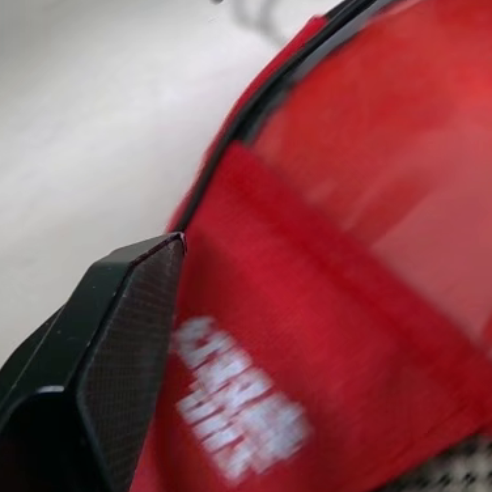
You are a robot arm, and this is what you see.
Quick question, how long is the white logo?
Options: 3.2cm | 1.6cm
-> 3.2cm
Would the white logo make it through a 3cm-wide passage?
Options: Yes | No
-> Yes
